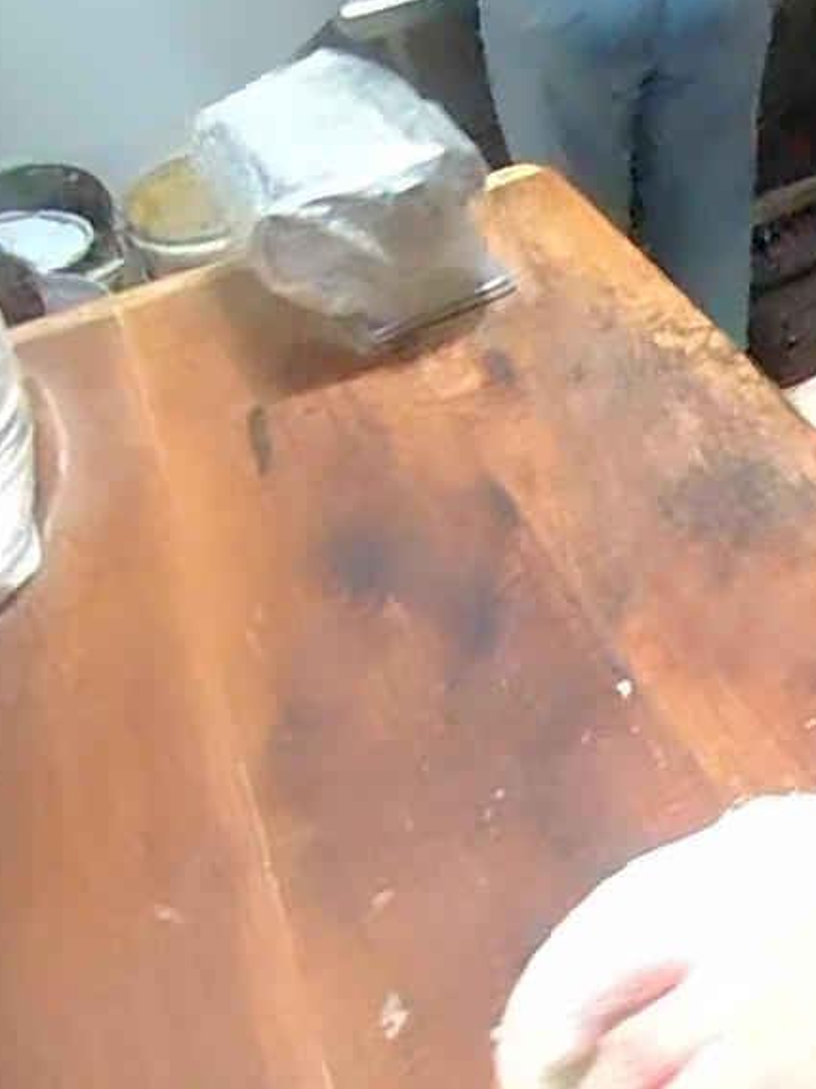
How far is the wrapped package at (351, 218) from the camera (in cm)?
87.2
